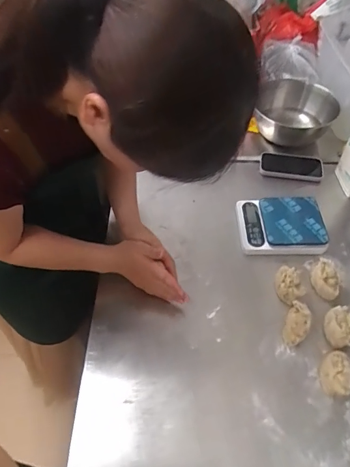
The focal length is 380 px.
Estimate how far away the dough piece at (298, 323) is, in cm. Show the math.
Edge pixels: (302, 302), (290, 347)
Actual size ≈ 8.0 cm
Size in the image = sqrt((302 - 290)^2 + (347 - 302)^2) = 47 px
Depth = focal length * actual size / size in the image = 380 * 8.0 / 47 = 64.7 cm
